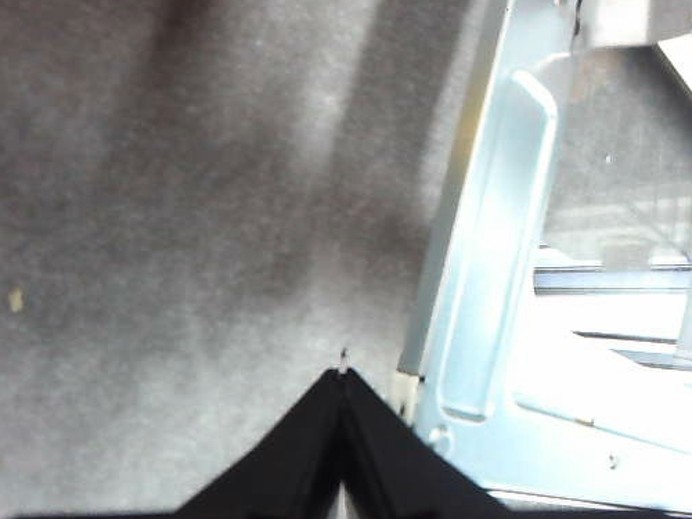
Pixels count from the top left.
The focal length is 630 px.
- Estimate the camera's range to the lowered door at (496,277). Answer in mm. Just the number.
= 134
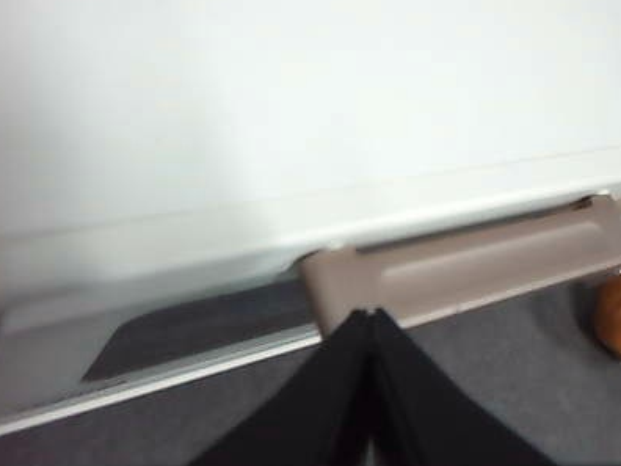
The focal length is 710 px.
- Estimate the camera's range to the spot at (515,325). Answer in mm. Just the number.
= 465
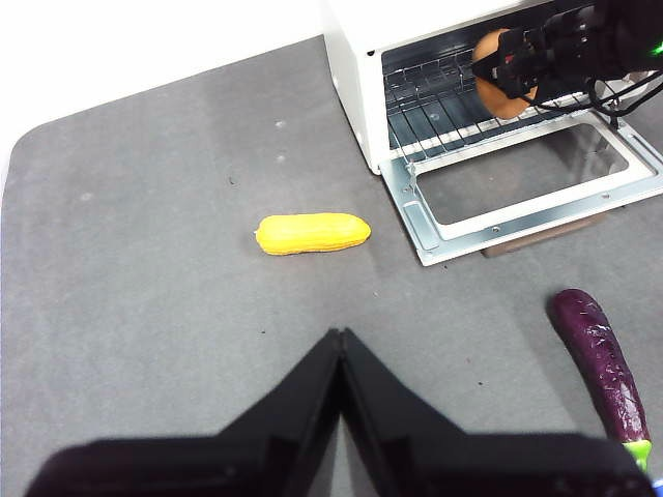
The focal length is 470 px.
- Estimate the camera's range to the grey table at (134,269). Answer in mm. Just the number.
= 604
